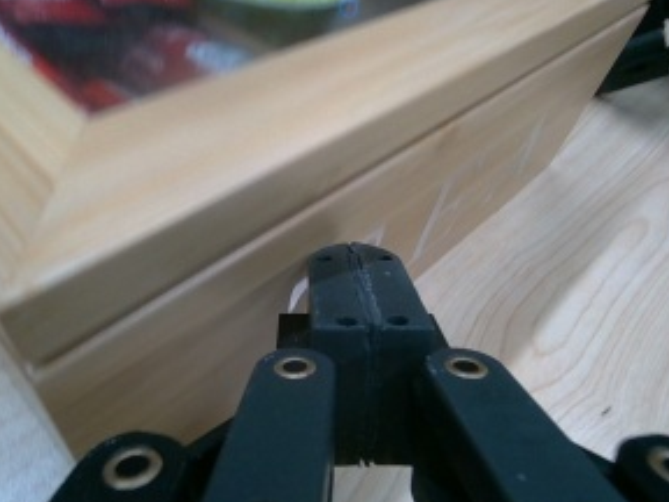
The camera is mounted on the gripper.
The point at (249, 219) vs the point at (521, 68), which is nearer the lens?
(A) the point at (521, 68)
(B) the point at (249, 219)
Answer: B
What's the range from the camera to the point at (428, 8)?
(A) 11.8 cm
(B) 6.2 cm
Answer: A
From this vantage point, how far off is the point at (117, 210)?
(A) 3.2 cm
(B) 1.7 cm
(C) 6.0 cm
Answer: C
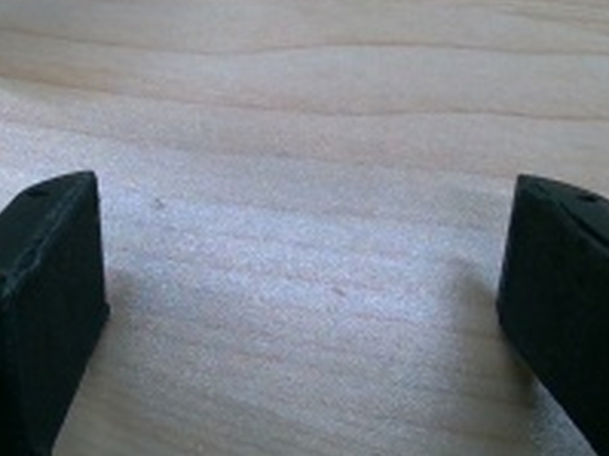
The point at (586, 384) vs the point at (537, 7), which is nearer the lens?
(A) the point at (586, 384)
(B) the point at (537, 7)
Answer: A
What's the range from the camera to the point at (301, 136)?
(A) 7.7 cm
(B) 12.2 cm
(C) 19.2 cm
(D) 4.9 cm
Answer: B
From this vantage point, how far off is the point at (387, 84)?
(A) 12.9 cm
(B) 26.9 cm
(C) 2.9 cm
(D) 6.2 cm
Answer: A
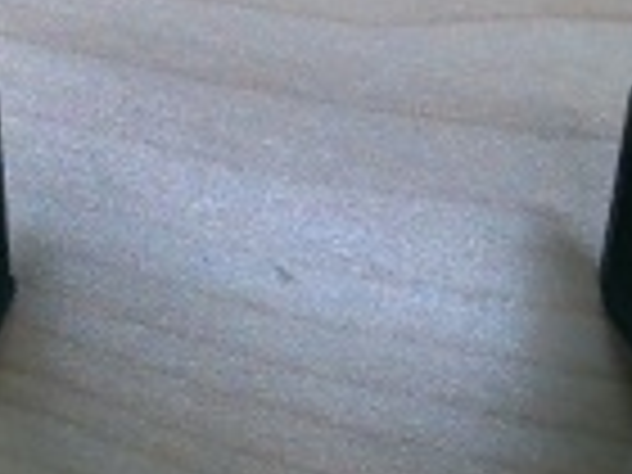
What's the range from the camera to the point at (363, 133)?
(A) 5.5 cm
(B) 11.5 cm
Answer: B
From this vantage point, how far off is the point at (83, 128)?
(A) 11.2 cm
(B) 16.9 cm
Answer: A
